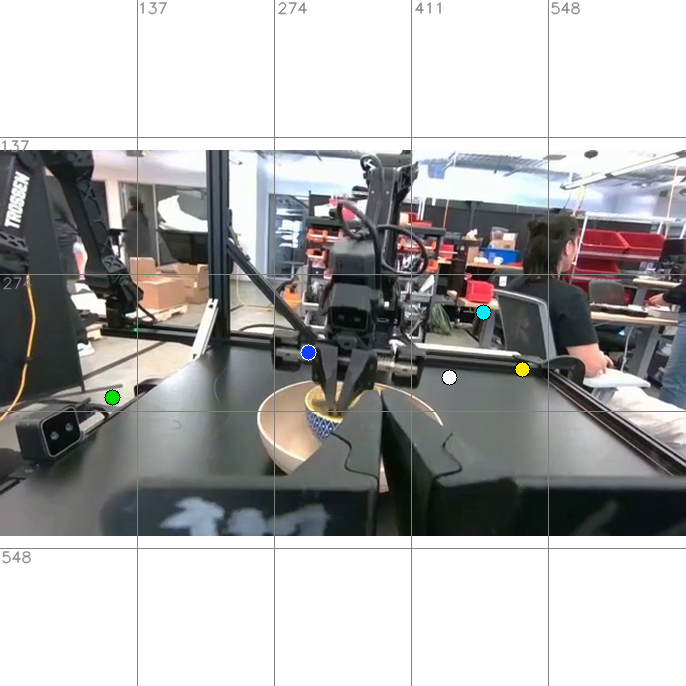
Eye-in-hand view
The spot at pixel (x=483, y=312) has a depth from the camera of 102.3 inches.
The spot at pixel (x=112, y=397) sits 80.9 inches from the camera.
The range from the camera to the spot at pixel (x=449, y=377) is 27.1 inches.
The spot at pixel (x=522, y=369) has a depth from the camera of 29.3 inches.
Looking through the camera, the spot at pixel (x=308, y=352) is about 16.8 inches away.
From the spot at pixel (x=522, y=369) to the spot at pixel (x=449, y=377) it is 7.3 inches.
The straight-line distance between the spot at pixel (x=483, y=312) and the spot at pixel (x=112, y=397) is 100.8 inches.
